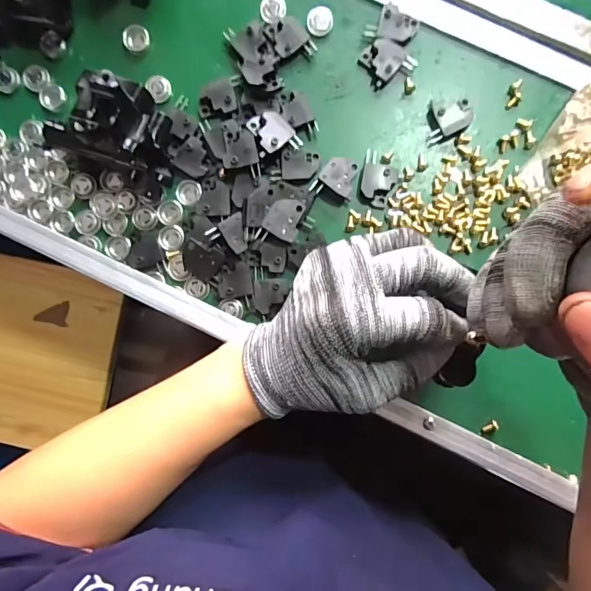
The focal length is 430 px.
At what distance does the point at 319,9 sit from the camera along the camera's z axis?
308 mm

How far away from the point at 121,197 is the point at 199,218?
6.1 centimetres

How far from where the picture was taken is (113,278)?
0.308 meters

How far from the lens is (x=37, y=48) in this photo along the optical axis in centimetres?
31.7

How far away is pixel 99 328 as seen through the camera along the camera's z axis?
1.799 ft

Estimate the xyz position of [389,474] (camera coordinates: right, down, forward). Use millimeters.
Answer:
(85, 162, 390)

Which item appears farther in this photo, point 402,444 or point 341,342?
point 402,444

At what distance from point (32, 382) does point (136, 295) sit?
0.347m

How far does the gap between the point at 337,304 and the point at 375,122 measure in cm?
16.8

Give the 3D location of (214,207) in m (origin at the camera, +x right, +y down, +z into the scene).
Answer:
(-0.057, -0.062, 0.305)

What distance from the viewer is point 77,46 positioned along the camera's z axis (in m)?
0.319

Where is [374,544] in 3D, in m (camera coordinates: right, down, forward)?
(0.041, 0.131, 0.227)

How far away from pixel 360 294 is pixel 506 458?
178 millimetres

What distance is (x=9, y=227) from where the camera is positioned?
1.024 feet

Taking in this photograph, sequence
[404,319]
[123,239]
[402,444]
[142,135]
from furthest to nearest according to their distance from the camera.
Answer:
[402,444]
[123,239]
[142,135]
[404,319]

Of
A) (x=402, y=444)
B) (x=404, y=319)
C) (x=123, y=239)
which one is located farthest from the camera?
(x=402, y=444)

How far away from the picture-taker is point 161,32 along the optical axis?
31.9 cm

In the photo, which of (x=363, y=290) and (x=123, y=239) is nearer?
(x=363, y=290)

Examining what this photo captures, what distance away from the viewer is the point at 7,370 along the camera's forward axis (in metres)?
0.548

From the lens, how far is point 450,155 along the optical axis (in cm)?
30.5

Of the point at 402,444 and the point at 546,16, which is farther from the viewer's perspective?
the point at 402,444

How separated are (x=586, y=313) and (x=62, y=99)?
0.353 m

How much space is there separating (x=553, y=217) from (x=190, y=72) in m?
0.269
